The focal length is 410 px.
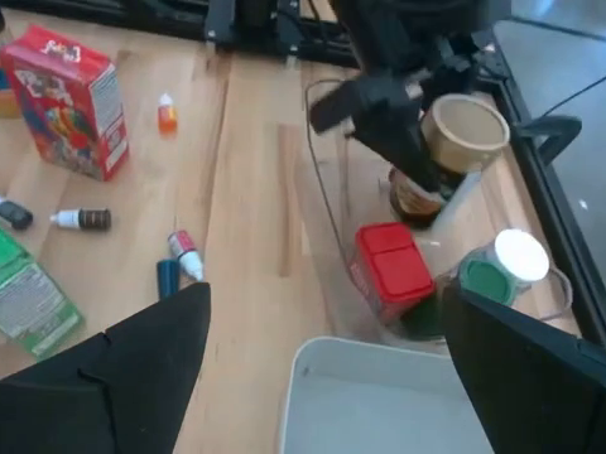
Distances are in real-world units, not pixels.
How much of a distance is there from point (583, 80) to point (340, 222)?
107.33 inches

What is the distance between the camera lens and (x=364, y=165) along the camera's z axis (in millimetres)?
484

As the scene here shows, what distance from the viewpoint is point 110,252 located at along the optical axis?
14.20 inches

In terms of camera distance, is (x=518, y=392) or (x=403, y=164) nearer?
(x=518, y=392)

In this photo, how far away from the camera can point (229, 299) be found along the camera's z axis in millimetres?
362

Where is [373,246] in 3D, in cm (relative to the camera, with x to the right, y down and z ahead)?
(5.4, 1.5, 32.1)

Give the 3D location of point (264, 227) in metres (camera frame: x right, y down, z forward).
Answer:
(-0.039, 0.001, 0.410)

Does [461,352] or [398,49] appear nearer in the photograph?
[461,352]

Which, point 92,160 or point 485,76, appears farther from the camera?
point 485,76

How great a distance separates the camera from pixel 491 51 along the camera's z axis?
0.649m

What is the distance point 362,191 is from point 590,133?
89.42 inches

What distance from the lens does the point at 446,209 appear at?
1.063 ft

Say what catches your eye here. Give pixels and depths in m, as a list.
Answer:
- white-lidded green jar [522, 254]: 0.316 m
- red box [394, 267]: 0.315 m

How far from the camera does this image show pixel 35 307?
0.825ft

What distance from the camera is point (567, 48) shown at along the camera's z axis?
2611 millimetres

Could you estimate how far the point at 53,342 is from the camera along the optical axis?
0.980ft

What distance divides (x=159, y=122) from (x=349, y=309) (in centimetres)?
28.2

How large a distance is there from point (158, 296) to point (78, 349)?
0.297 m
